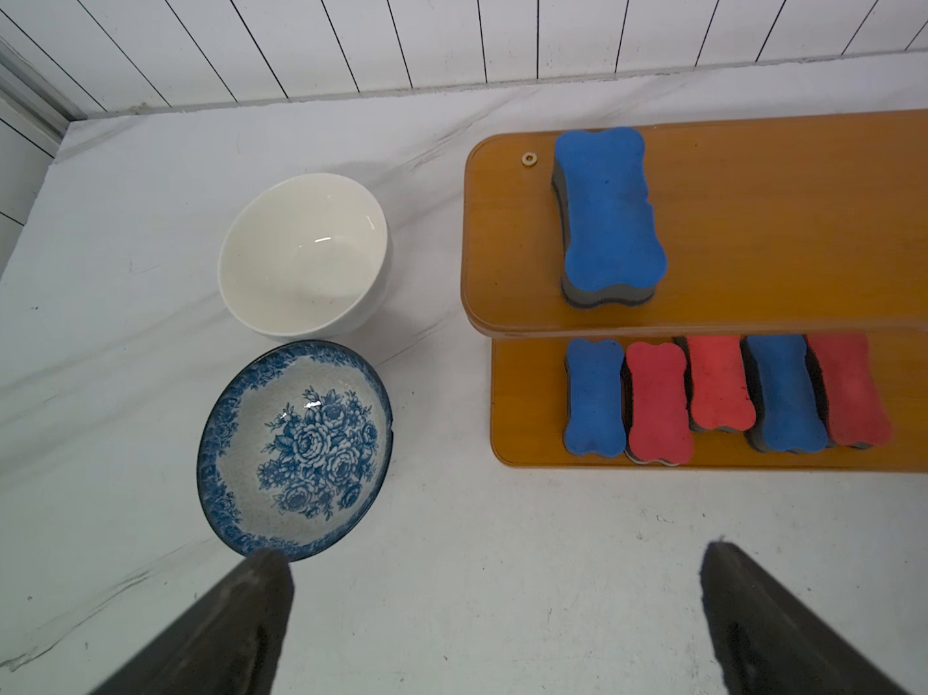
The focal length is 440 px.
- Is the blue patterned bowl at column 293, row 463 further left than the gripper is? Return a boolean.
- true
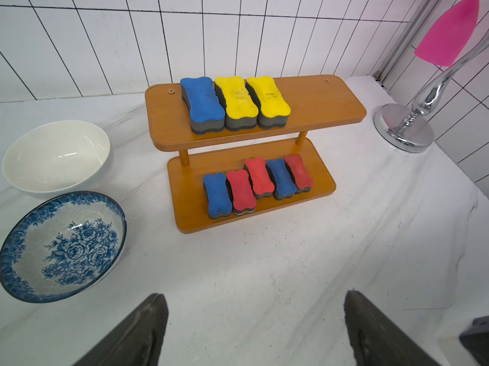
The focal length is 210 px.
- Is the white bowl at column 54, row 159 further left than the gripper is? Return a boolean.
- true
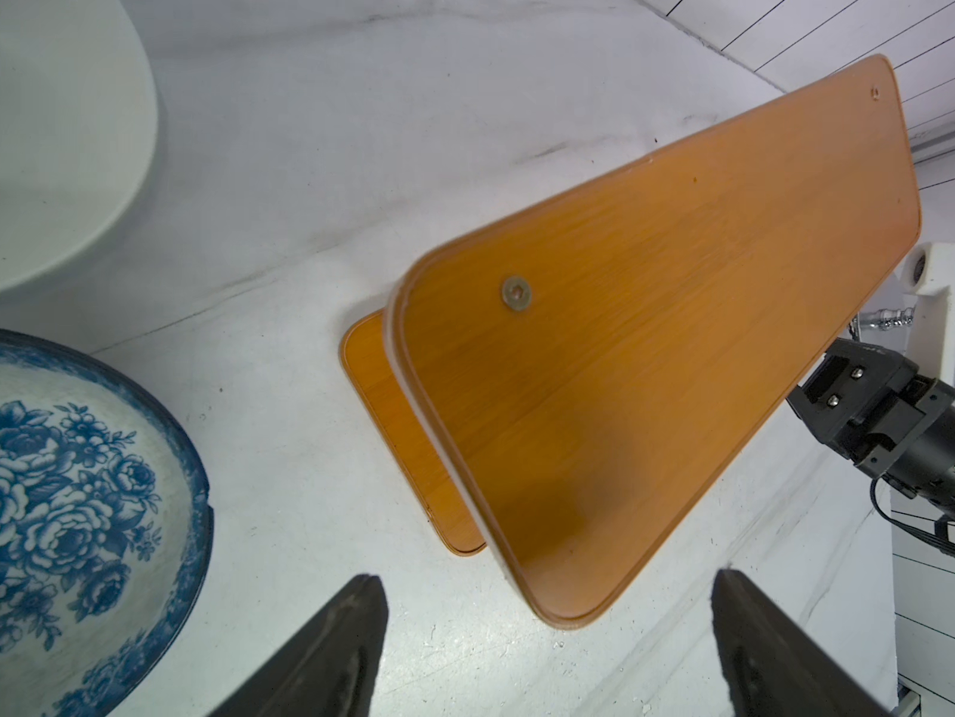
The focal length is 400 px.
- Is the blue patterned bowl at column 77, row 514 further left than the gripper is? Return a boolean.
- true
